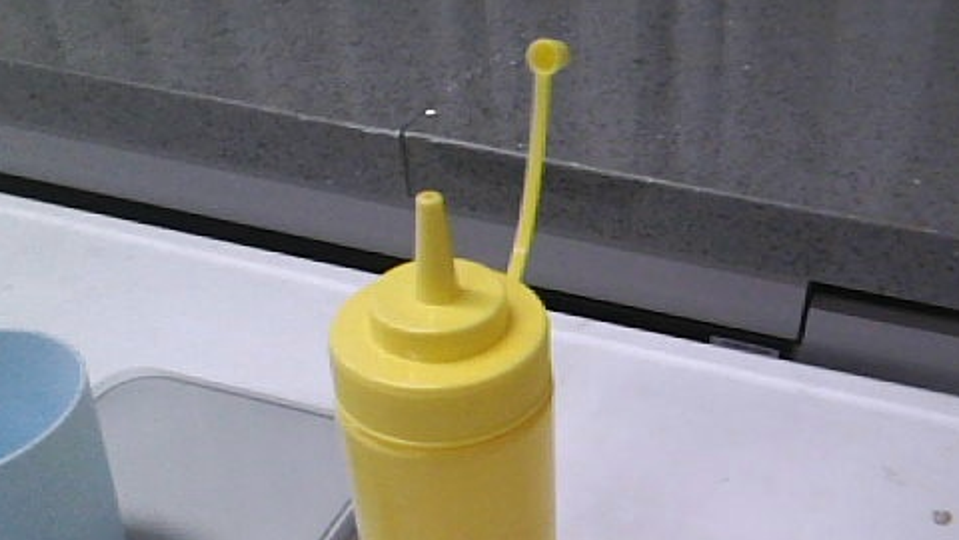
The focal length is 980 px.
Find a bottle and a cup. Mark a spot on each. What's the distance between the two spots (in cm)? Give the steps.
Bottle: pixel (448, 479), depth: about 27.2 cm
Cup: pixel (44, 479), depth: about 29.6 cm
Gap in the image plane: about 12.4 cm
Depth gap = 29.6 - 27.2 = 2.4 cm
Distance = sqrt(gap in the image plane^2 + depth gap^2) = sqrt(12.4^2 + 2.4^2) = 12.6 cm
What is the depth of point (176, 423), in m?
0.42
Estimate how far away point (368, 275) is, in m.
0.59
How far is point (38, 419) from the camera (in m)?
0.34
